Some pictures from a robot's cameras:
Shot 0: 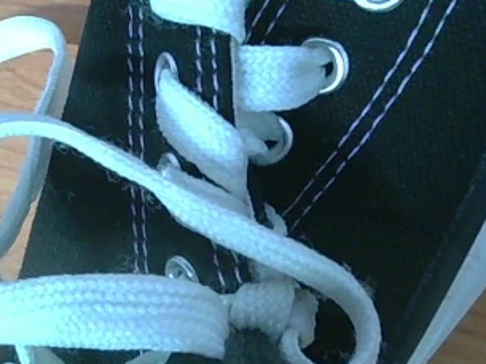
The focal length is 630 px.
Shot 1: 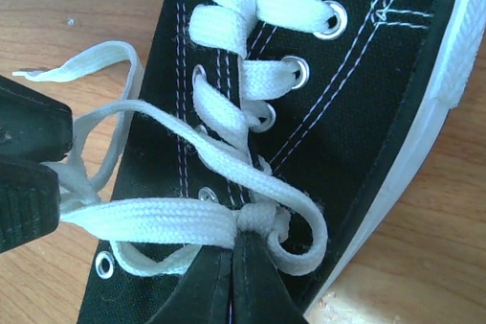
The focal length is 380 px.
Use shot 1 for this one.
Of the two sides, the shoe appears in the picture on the right.
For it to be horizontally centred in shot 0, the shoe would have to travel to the left.
